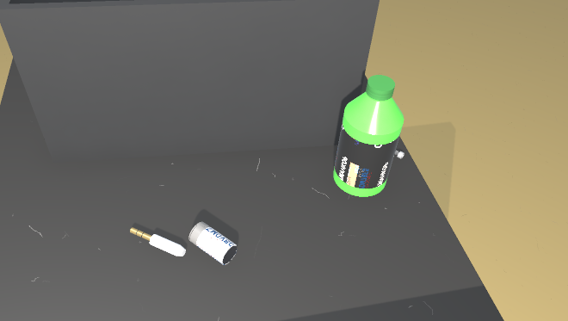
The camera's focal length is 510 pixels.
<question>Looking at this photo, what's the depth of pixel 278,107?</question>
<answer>64.2 centimeters</answer>
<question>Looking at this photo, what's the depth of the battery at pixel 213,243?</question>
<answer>55.0 centimeters</answer>
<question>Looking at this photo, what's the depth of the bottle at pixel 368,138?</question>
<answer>57.3 centimeters</answer>
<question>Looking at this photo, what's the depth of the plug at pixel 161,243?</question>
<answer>56.1 centimeters</answer>
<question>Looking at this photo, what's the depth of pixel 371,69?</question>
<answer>214.9 centimeters</answer>
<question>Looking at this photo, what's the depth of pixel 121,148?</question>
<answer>65.3 centimeters</answer>
